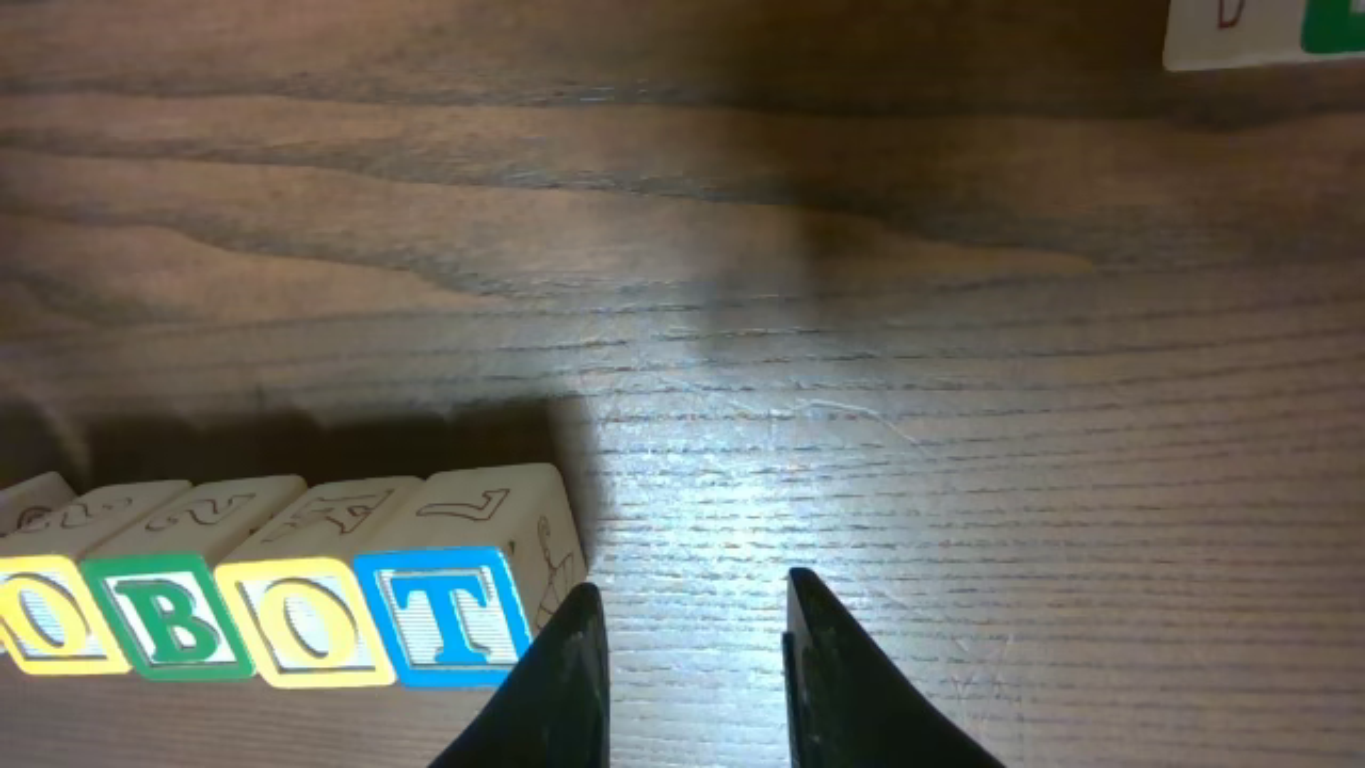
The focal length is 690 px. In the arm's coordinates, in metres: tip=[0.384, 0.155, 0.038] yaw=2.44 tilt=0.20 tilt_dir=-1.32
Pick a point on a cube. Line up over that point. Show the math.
Cube: at (286, 583)
Where the gripper would land: (714, 485)
Offset right in the image ≈ -0.075 m
Offset up in the image ≈ -0.011 m
Image right, in the arm's axes = (cos(yaw), sin(yaw)) = (cos(2.44), sin(2.44)) = (-0.764, 0.645)
Image up, in the arm's axes = (-sin(yaw), cos(yaw)) = (-0.645, -0.764)
Move = offset right × image right + offset up × image up = -0.075 × (-0.764, 0.645) + (-0.011) × (-0.645, -0.764) = (0.064, -0.040) m
Goal = tip + move = (0.384, 0.155) + (0.064, -0.040) = (0.448, 0.115) m
Length of the move = √(0.064² + (-0.040)²) = 0.075 m
Lined up to begin with (within 0.02 m)? 0.075 ≥ 0.02, so no
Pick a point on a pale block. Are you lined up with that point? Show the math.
Pale block: at (39, 493)
Where the gripper would land: (714, 485)
Offset right in the image ≈ -0.153 m
Offset up in the image ≈ -0.011 m
Image right, in the arm's axes = (cos(yaw), sin(yaw)) = (cos(2.44), sin(2.44)) = (-0.764, 0.645)
Image up, in the arm's axes = (-sin(yaw), cos(yaw)) = (-0.645, -0.764)
Move = offset right × image right + offset up × image up = -0.153 × (-0.764, 0.645) + (-0.011) × (-0.645, -0.764) = (0.124, -0.090) m
Goal = tip + move = (0.384, 0.155) + (0.124, -0.090) = (0.508, 0.065) m
Length of the move = √(0.124² + (-0.090)²) = 0.153 m
Lined up (within 0.02 m)? 0.153 ≥ 0.02, so no
